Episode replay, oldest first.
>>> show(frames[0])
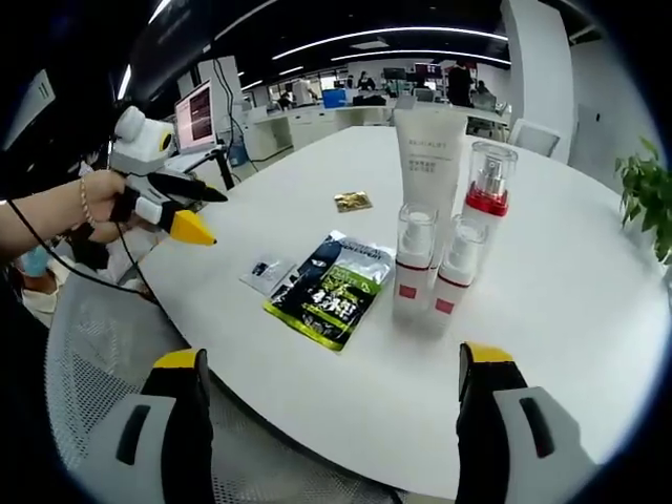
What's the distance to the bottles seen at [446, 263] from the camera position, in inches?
5.7

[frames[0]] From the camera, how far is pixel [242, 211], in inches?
18.9

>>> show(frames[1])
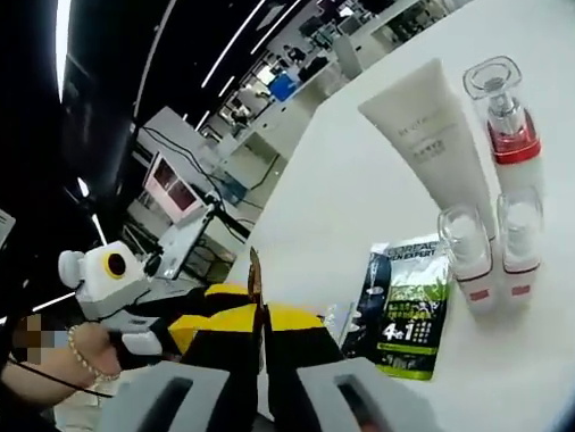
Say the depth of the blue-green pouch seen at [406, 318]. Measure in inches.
8.2

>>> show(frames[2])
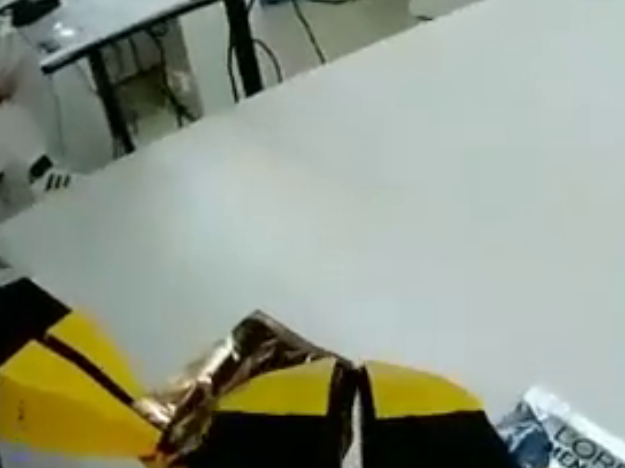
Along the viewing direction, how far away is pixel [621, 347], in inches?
9.0

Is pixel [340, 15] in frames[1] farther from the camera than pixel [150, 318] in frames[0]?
Yes

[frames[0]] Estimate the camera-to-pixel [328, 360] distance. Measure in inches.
7.9

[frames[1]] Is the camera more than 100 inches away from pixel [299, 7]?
Yes

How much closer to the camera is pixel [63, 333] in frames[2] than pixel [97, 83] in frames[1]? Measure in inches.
10.2

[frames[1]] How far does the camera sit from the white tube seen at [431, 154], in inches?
5.1

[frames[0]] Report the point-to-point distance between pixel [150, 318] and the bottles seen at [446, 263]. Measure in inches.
16.3

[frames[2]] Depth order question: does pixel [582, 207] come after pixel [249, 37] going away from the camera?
No

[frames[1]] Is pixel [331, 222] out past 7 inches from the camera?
Yes

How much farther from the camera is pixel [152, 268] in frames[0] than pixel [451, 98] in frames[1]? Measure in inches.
10.8

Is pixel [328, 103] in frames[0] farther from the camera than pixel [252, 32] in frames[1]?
No

